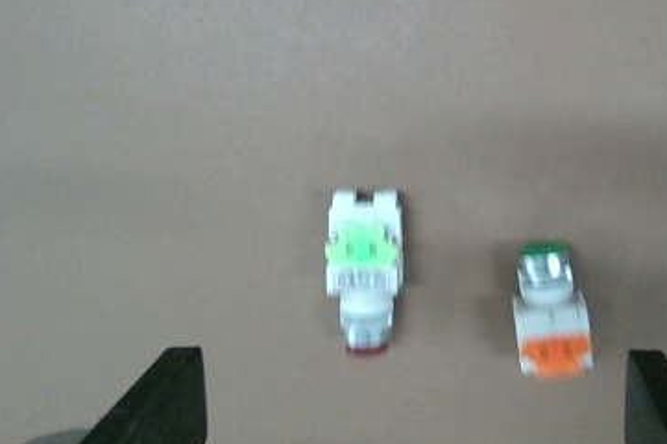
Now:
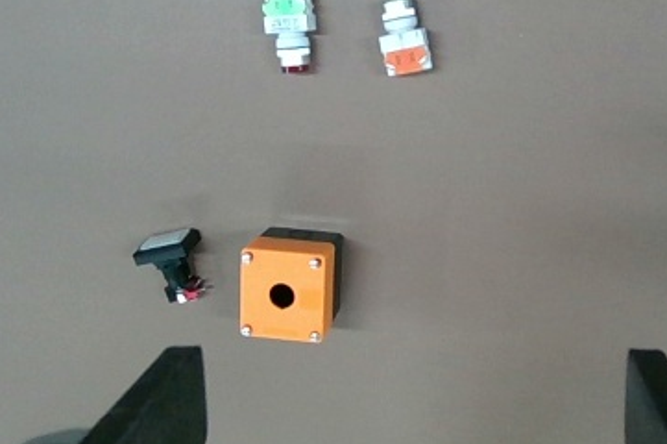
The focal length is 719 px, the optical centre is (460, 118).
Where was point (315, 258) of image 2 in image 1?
out of view
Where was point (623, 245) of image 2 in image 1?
out of view
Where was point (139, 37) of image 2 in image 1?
[115, 266]
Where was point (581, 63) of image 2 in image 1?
out of view
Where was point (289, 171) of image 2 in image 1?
out of view
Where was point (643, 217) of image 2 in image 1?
out of view
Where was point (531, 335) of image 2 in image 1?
out of view
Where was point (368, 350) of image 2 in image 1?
out of view
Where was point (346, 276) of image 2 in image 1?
out of view
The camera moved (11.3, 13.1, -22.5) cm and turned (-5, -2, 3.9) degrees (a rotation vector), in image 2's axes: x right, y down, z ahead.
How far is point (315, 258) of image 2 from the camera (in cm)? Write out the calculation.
In image 1: out of view, so can't triangulate
Depth by eye ≈ 58.7 cm
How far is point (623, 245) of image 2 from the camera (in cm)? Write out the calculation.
In image 1: out of view, so can't triangulate
Depth by eye ≈ 63.0 cm
